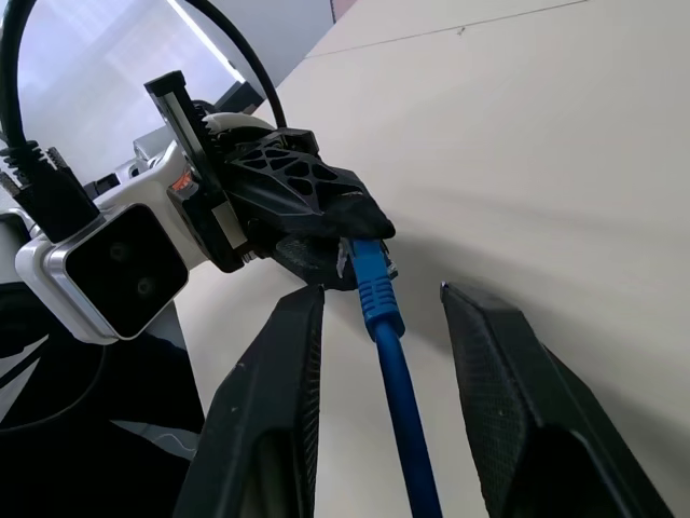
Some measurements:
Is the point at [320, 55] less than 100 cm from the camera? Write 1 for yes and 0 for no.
1
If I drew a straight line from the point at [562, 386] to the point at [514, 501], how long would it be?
1.9 cm
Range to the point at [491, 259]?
20.4 cm
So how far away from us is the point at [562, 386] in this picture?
6.2 cm
